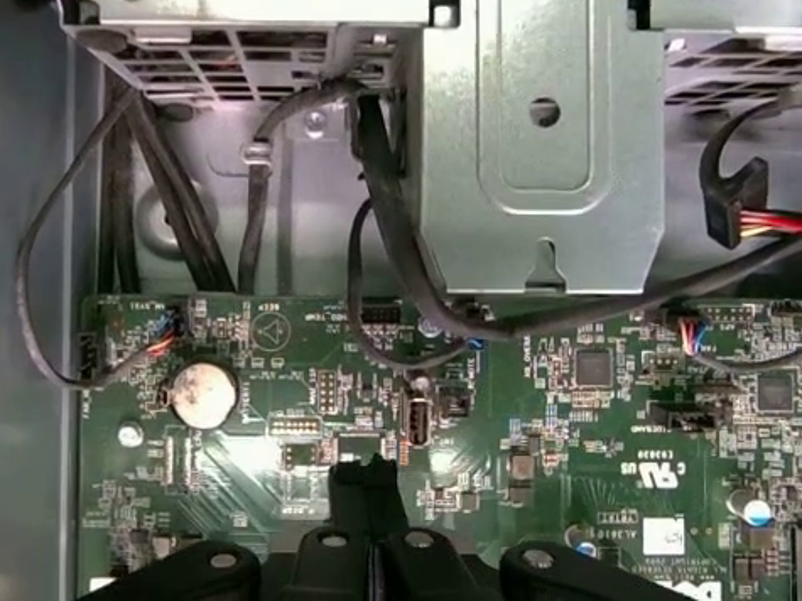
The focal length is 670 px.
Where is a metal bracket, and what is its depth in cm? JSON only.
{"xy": [539, 135], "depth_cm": 13.0}
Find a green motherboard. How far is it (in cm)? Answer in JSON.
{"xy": [585, 439], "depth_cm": 21.0}
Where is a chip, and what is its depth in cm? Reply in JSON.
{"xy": [591, 360], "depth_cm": 21.0}
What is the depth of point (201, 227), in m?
0.22
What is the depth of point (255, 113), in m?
0.23
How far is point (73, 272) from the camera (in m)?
0.21
